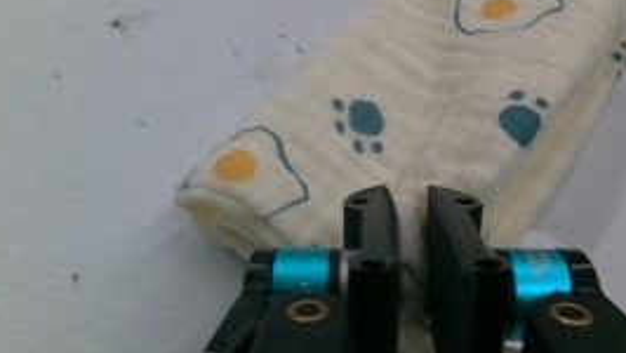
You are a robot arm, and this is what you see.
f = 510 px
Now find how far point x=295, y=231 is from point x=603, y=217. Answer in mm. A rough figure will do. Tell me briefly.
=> I get 95 millimetres.
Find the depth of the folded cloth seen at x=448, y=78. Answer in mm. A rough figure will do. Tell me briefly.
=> 140 millimetres, roughly.
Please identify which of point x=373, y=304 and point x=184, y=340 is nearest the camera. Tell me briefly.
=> Should be point x=373, y=304.
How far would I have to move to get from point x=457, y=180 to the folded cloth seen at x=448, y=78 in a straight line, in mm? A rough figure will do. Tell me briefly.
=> Just about 39 millimetres.
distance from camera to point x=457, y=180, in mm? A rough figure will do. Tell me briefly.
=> About 113 millimetres.
